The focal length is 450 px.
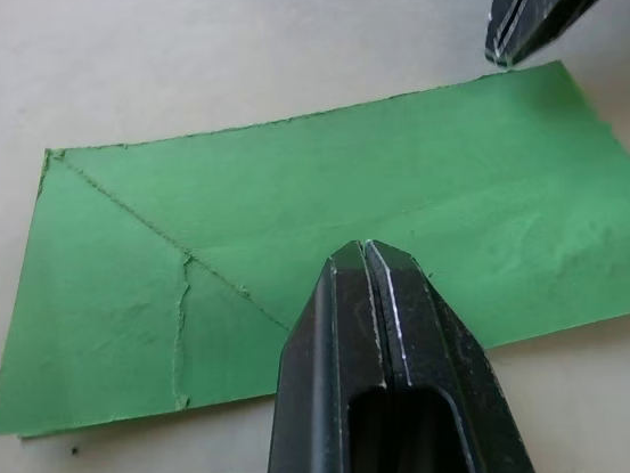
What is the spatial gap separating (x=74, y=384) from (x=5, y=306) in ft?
0.09

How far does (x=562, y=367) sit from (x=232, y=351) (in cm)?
6.6

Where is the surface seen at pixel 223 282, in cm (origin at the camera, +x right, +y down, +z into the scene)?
(-2.0, 1.0, 9.9)

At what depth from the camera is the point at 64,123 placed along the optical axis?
0.422 ft

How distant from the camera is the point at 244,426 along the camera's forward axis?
0.09 metres

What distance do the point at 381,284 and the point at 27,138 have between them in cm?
11.1

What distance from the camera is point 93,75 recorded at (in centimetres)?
13.9

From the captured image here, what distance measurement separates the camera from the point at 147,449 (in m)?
0.09

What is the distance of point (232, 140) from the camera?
0.12 m

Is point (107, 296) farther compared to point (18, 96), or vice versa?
point (18, 96)

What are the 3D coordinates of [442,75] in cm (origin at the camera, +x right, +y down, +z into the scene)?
(3.7, -4.7, 12.8)

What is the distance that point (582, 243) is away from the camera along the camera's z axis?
0.321ft

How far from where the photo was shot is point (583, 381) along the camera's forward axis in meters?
0.09

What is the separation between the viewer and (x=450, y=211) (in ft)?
0.34

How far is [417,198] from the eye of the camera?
0.11 m

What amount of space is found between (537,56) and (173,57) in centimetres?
11.0

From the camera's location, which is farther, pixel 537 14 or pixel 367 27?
pixel 367 27

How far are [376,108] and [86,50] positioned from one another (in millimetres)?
97

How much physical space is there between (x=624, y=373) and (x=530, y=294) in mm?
23

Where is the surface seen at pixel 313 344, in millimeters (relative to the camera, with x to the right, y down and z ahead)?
(0, 16, 66)

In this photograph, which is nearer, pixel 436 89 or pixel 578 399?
pixel 578 399
